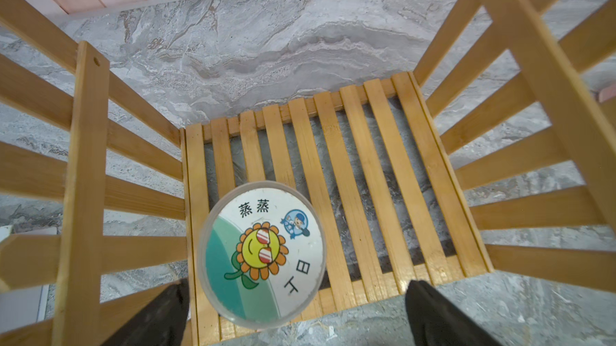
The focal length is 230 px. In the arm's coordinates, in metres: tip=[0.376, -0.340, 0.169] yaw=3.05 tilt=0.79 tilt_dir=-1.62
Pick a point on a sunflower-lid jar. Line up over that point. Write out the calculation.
Sunflower-lid jar: pixel (264, 255)
Where the gripper would land: (301, 273)
Gap right in the picture ≈ -0.023 m
Gap up in the picture ≈ 0.009 m
Picture right, in the arm's axes = (cos(yaw), sin(yaw)) = (cos(3.05), sin(3.05)) = (-0.996, 0.091)
Picture up, in the arm's axes = (-sin(yaw), cos(yaw)) = (-0.091, -0.996)
Move = gap right · picture right + gap up · picture up = -0.023 · (-0.996, 0.091) + 0.009 · (-0.091, -0.996) = (0.022, -0.011) m
Goal = tip + move = (0.376, -0.340) + (0.022, -0.011) = (0.398, -0.351) m
Distance to move = √(0.022² + (-0.011)²) = 0.025 m
Lined up before the move (within 0.02 m)? 0.025 ≥ 0.02, so no
